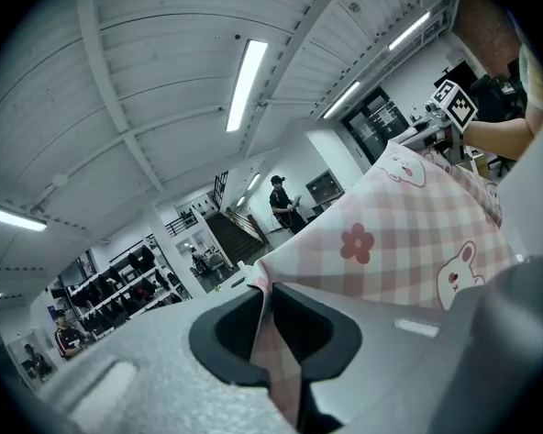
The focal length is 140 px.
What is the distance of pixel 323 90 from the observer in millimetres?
2291

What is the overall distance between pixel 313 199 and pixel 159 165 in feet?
12.06

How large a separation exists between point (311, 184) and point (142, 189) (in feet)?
12.68

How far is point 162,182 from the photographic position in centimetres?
226.4

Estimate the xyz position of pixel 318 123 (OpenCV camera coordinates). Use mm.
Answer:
(1355, -2645, 3360)

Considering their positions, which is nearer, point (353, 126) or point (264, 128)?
point (264, 128)

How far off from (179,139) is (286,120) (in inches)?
95.35

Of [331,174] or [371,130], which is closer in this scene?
[331,174]

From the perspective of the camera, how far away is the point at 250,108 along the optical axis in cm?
194.5

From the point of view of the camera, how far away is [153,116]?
3.506ft

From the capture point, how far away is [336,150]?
3.31 metres

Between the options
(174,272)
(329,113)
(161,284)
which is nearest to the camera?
(161,284)

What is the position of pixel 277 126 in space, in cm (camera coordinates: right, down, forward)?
(15.3, -216.7, 293.2)

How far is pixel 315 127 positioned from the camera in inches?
126.35

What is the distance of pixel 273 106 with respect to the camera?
2.19 metres

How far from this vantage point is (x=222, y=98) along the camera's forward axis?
1.46 metres

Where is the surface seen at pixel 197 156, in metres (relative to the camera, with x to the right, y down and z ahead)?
(-1.409, -1.160, 2.315)

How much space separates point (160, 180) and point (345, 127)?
5.76m

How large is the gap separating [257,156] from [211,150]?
126.7 centimetres

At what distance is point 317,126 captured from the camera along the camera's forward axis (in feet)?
10.80

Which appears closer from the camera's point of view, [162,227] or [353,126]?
[162,227]

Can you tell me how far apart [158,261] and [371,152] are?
21.034 feet

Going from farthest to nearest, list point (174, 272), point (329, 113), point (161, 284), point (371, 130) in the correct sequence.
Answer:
point (371, 130) → point (329, 113) → point (174, 272) → point (161, 284)
